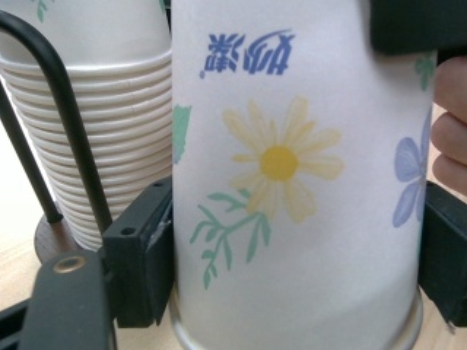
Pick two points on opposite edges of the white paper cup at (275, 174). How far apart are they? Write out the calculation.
Real span ≈ 4.5 cm
Opposite edges: (175, 174), (424, 175)
Apparent span = √((424 - 175)² + (175 - 174)²) = 249 px
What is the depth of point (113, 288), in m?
0.061
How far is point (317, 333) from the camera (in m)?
0.055
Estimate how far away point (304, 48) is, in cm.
4.4
